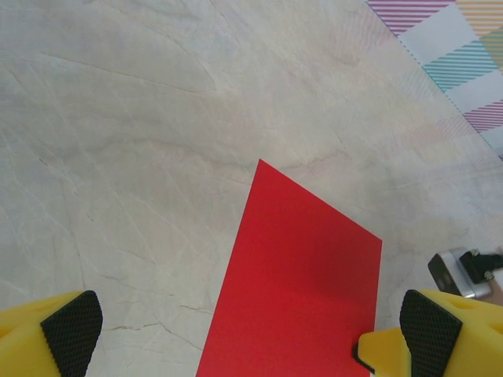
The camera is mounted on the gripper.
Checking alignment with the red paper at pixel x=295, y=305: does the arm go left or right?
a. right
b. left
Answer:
a
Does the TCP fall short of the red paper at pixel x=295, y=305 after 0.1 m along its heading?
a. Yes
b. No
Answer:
a
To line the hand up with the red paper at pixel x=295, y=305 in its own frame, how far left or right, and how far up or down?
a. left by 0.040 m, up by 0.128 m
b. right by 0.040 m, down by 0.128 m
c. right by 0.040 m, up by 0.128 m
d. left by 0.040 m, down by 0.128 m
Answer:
b
